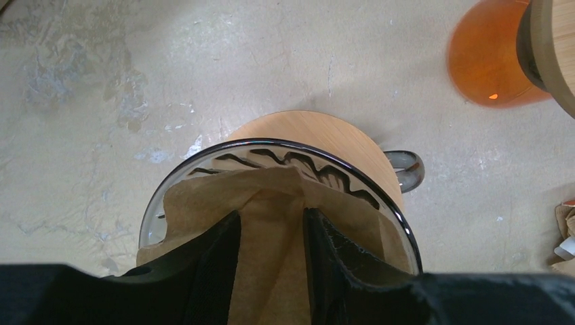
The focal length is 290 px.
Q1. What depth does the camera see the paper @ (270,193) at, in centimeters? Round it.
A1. 13

